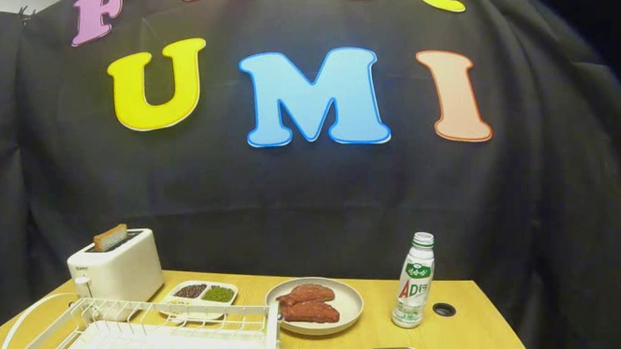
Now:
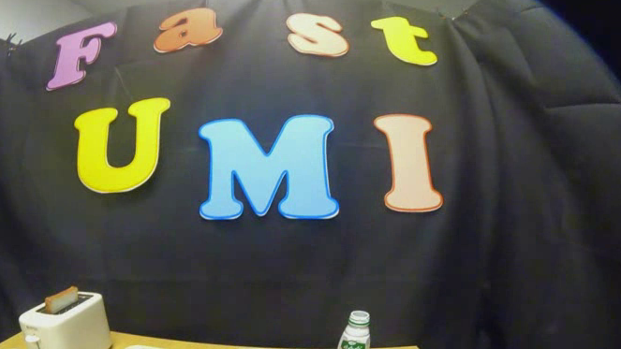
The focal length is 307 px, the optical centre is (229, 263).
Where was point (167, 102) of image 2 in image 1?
[202, 41]
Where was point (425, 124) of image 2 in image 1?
[466, 61]
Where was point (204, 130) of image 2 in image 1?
[244, 64]
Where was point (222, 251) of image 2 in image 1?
[273, 178]
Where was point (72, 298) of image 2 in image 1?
[121, 236]
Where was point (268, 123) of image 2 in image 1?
[309, 56]
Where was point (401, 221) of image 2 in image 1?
[453, 149]
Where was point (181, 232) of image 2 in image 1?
[229, 162]
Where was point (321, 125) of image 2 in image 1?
[364, 57]
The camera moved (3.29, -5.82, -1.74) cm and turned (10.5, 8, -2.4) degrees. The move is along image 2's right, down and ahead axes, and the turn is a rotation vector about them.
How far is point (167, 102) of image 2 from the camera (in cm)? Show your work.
In image 1: (202, 41)
Lens distortion: too large to triangulate
Depth ≈ 72.3 cm
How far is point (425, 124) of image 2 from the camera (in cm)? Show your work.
In image 1: (466, 61)
Lens distortion: too large to triangulate
Depth ≈ 61.2 cm
